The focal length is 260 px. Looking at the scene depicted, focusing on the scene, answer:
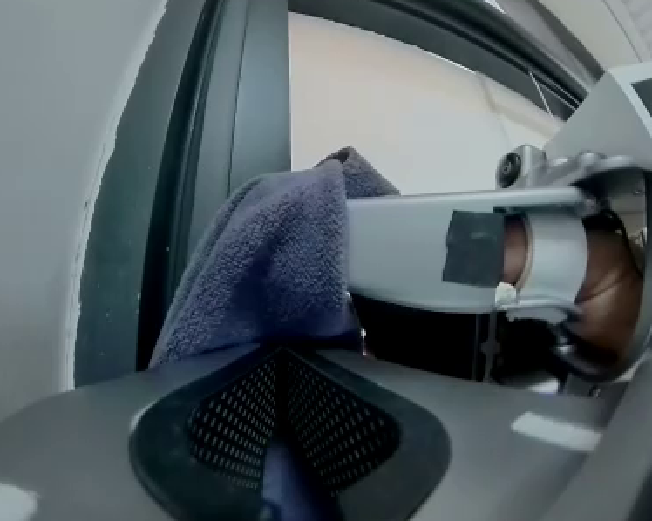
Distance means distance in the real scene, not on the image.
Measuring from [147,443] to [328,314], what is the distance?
0.069m

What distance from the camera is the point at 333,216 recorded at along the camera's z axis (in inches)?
3.72

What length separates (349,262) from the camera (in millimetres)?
98

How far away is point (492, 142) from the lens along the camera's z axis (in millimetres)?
365

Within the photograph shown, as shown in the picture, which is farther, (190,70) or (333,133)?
(333,133)

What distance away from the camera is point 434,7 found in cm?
25.9

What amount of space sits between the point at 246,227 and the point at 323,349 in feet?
0.184

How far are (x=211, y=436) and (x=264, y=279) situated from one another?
0.054m

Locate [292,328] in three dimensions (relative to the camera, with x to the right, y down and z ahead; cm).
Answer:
(-1.3, 2.6, 10.0)

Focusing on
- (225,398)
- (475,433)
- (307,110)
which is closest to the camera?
(475,433)

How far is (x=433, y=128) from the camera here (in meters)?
0.315

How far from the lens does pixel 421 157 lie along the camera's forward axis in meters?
0.297

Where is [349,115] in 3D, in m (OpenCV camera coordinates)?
(0.030, -0.160, 0.268)

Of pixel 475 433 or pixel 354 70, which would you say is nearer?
pixel 475 433

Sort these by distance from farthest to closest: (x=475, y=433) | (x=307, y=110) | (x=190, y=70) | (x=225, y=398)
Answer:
1. (x=307, y=110)
2. (x=190, y=70)
3. (x=225, y=398)
4. (x=475, y=433)

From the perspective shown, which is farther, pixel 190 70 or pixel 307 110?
pixel 307 110

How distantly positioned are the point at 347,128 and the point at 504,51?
35.1cm

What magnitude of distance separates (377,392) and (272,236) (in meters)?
0.060

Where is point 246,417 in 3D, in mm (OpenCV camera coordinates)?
(-27, 59, 89)

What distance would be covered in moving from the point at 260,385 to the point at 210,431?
0.032 m

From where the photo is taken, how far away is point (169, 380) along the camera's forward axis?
0.067 meters

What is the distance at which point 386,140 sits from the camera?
28.1cm

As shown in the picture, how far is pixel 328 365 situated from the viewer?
9.2 centimetres
